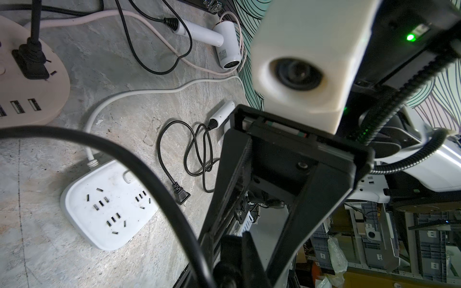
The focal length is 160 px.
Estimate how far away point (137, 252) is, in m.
0.250
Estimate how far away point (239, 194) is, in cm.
13.4
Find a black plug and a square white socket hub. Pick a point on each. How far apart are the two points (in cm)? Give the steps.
Black plug: pixel (181, 195), depth ≈ 31.3 cm
Square white socket hub: pixel (109, 206), depth ≈ 20.7 cm
Gap across the image ≈ 6.5 cm
Depth gap = 31.3 - 20.7 = 10.6 cm
Distance = √(gap across the image² + depth gap²) = √(6.5² + 10.6²) = 12.4 cm
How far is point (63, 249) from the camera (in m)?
0.188
